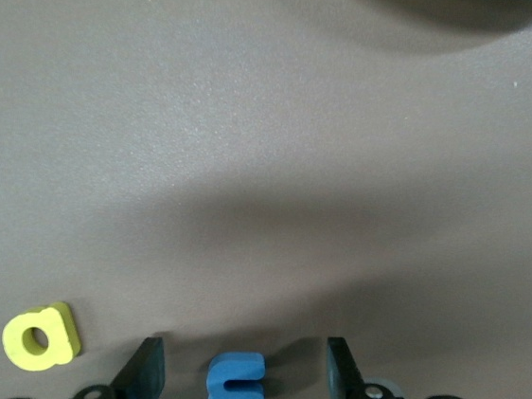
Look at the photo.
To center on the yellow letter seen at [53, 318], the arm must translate left.
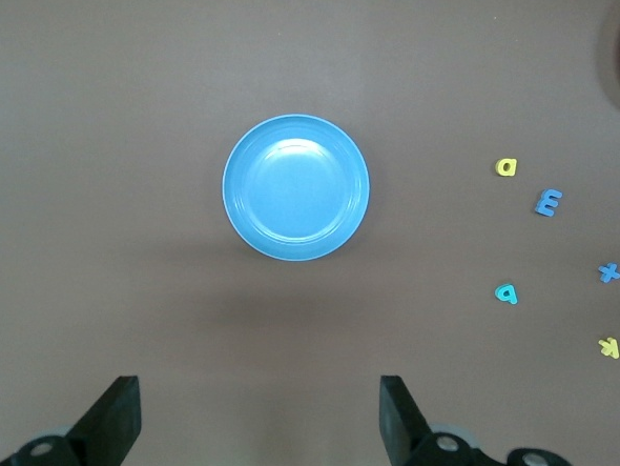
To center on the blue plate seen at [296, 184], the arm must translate right.
